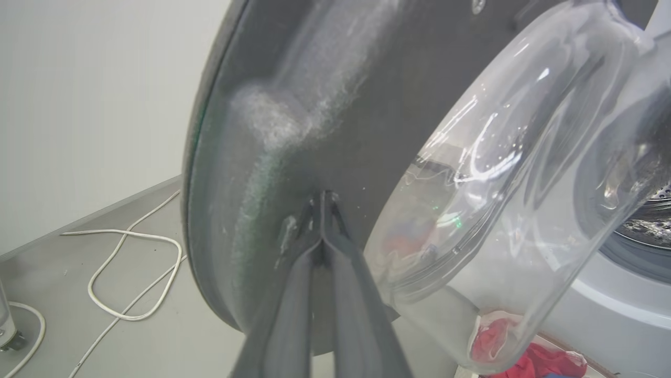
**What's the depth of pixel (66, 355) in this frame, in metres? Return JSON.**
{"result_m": 0.481}

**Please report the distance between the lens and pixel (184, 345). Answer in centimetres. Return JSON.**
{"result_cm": 53.3}

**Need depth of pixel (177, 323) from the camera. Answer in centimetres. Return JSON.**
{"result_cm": 56.4}

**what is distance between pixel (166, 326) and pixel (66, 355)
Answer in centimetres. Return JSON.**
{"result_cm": 18.6}

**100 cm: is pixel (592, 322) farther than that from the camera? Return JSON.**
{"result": false}

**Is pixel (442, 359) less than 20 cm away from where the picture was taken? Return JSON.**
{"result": false}

